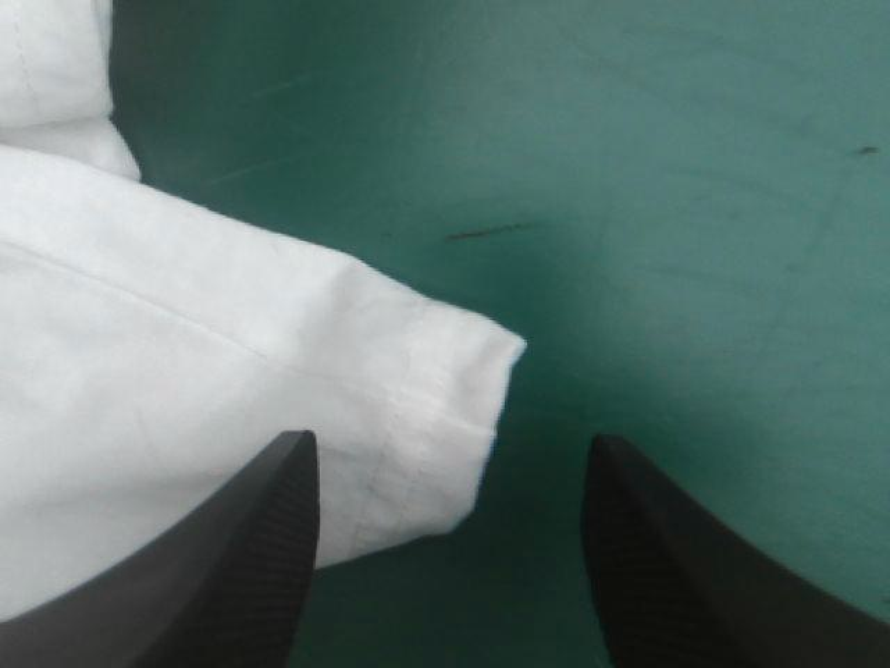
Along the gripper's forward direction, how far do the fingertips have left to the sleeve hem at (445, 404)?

~1.6 cm

